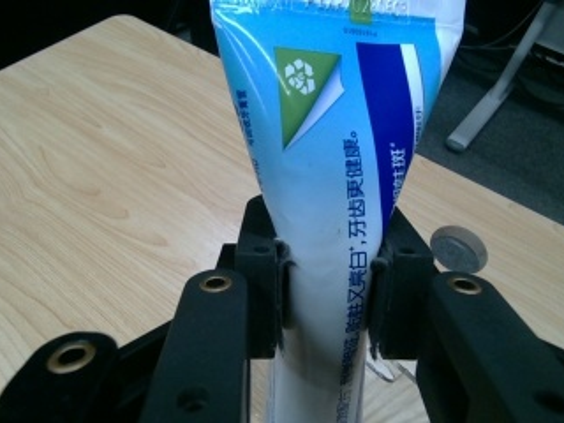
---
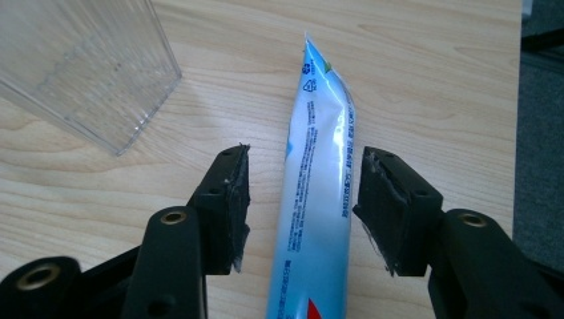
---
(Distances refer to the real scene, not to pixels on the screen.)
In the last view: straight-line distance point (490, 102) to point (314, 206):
16 cm
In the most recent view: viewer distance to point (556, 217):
81 cm
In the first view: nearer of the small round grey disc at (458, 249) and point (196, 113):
The small round grey disc at (458, 249)
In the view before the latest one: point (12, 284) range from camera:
31 cm
